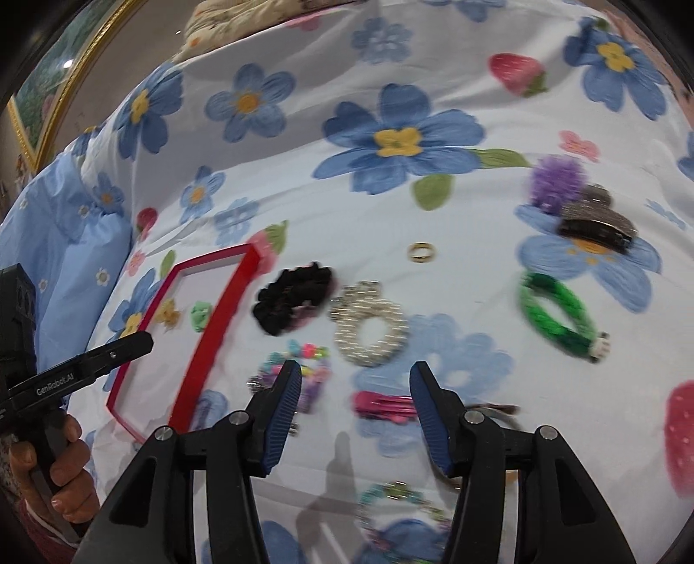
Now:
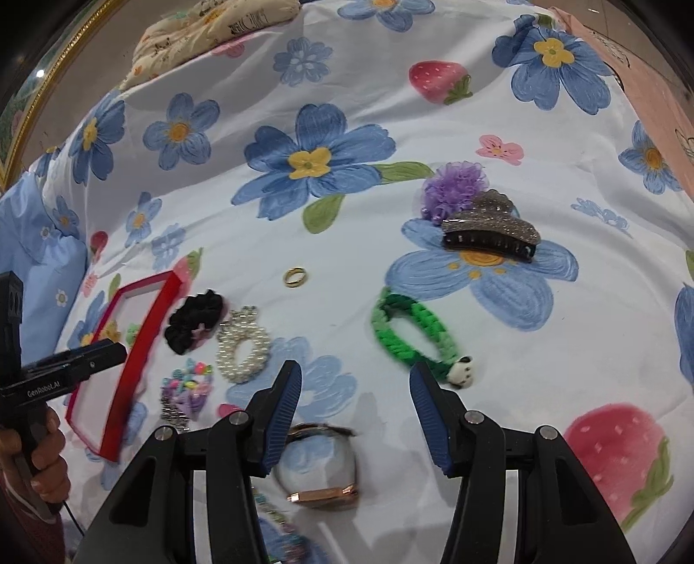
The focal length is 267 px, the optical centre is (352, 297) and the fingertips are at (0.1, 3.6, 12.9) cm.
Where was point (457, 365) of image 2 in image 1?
[599, 340]
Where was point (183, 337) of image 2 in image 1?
[280, 315]
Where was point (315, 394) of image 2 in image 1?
[469, 374]
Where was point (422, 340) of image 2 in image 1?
[565, 318]
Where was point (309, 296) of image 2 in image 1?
[443, 272]
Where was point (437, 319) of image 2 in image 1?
[576, 298]
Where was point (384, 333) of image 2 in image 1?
[536, 310]
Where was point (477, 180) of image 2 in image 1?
[580, 174]
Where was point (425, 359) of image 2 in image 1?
[573, 334]
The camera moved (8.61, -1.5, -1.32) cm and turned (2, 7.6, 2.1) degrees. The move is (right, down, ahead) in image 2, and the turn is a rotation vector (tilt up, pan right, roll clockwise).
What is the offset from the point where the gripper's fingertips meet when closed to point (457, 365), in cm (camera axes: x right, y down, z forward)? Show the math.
Same point in image 1: (599, 340)
Lens distortion: too large to triangulate
Estimated depth: about 15.6 cm
Right of the camera: about 6.6 cm
Down from the camera: about 4.3 cm
From the fingertips = (right, down, depth) - fingertips = (6.6, 4.3, 15.6) - (0.1, 3.6, 12.9) = (6.5, 0.7, 2.7) cm
Between the fingers? no
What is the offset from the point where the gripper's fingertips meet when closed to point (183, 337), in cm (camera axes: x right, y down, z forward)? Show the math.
Same point in image 1: (280, 315)
Lens distortion: too large to triangulate
Estimated depth: about 24.1 cm
Right of the camera: about -18.1 cm
Down from the camera: about 4.3 cm
From the fingertips = (right, down, depth) - fingertips = (-18.1, 4.3, 24.1) - (0.1, 3.6, 12.9) = (-18.2, 0.7, 11.2) cm
Between the fingers? no
